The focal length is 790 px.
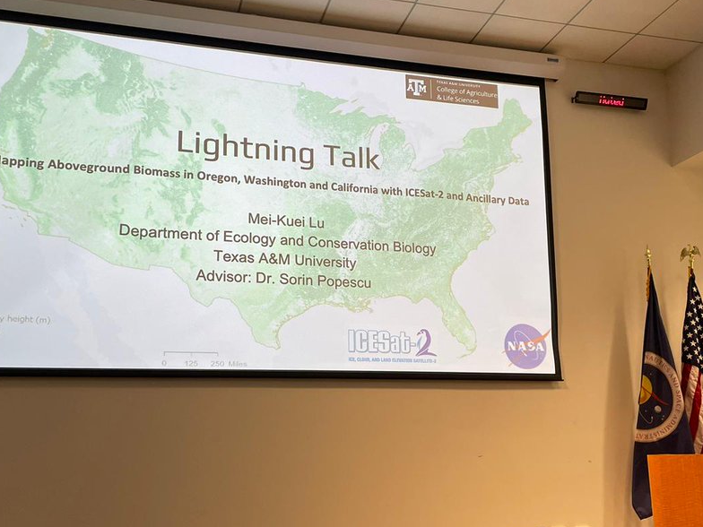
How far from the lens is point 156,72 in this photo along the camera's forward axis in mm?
4431

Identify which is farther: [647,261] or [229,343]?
[647,261]

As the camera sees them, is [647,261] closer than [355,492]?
No

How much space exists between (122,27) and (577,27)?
2.67 m

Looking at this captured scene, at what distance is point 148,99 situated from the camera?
14.4 feet

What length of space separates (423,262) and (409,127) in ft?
2.73

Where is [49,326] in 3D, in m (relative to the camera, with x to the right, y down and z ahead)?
(-1.51, 0.32, 3.98)

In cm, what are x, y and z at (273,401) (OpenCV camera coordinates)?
(-42, 75, 422)

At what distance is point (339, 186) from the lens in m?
4.55

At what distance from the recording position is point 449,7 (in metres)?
4.65

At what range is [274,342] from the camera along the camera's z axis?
4.24 meters

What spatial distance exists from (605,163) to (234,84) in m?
2.41

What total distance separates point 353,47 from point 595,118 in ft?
5.53

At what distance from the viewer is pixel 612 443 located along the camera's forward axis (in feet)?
15.5

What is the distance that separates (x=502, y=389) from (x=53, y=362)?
8.10 ft

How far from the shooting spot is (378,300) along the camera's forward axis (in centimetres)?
444

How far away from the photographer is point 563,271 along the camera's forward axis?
486 centimetres

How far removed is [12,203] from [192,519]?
1.85 m

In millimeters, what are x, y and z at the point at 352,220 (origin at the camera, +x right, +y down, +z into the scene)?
(9, -240, 4518)

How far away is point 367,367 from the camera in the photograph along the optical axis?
171 inches
